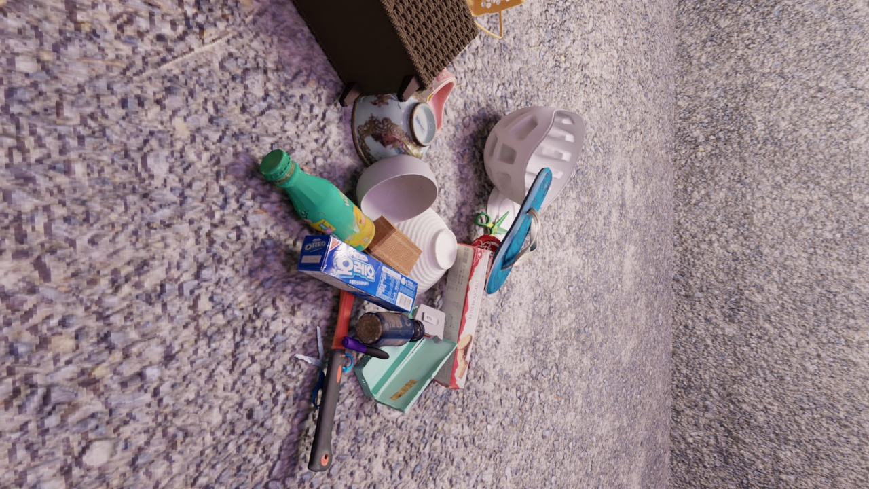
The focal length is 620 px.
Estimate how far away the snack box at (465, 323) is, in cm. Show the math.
Opposite edges: (473, 246), (444, 386)
Actual size parallel to the image plane ≈ 27.4 cm
Apparent size = √((473 − 444)² + (386 − 246)²) = 143 px
Depth = focal length × actual size / apparent size = 620 × 27.4 / 143 = 118.8 cm
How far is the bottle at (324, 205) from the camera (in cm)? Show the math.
Opposite edges: (265, 155), (366, 247)
Actual size parallel to the image plane ≈ 20.0 cm
Apparent size = √((366 − 265)² + (247 − 155)²) = 137 px
Depth = focal length × actual size / apparent size = 620 × 20.0 / 137 = 90.5 cm
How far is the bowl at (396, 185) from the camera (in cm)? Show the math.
Opposite edges: (356, 190), (437, 190)
Actual size parallel to the image plane ≈ 13.5 cm
Apparent size = 437 − 356 = 81 px
Depth = focal length × actual size / apparent size = 620 × 13.5 / 81 = 103.3 cm
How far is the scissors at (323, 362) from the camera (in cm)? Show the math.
Opposite edges: (352, 355), (311, 403)
Actual size parallel to the image plane ≈ 9.9 cm
Apparent size = √((352 − 311)² + (403 − 355)²) = 63 px
Depth = focal length × actual size / apparent size = 620 × 9.9 / 63 = 97.4 cm
